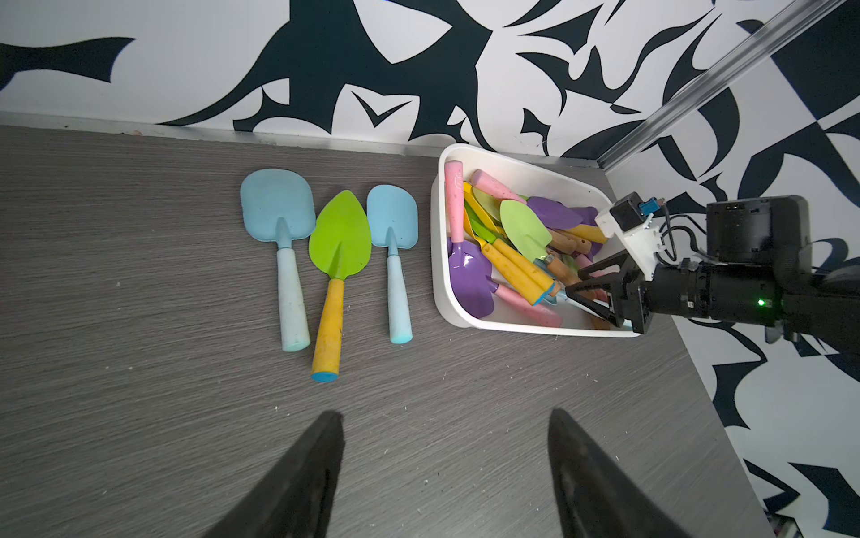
If the blue shovel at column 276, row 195 is moved to line up with the still gripper, must that move be to the right?

Yes.

To get to the blue shovel, what vertical direction in the photo does the yellow handle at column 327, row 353 need to move in?

Up.

Does the yellow handle lie to the left of the claw here?

Yes.

